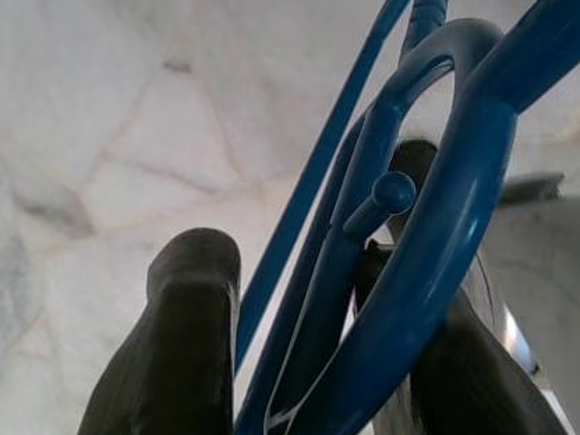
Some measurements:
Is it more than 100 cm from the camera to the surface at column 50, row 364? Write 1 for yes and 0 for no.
0

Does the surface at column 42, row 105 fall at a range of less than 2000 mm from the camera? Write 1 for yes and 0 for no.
1

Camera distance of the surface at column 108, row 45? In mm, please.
647 mm

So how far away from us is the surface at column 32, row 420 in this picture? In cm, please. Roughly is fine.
76 cm

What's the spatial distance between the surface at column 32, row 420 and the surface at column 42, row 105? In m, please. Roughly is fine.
0.43 m

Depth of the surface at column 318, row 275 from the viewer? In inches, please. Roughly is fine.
4 in

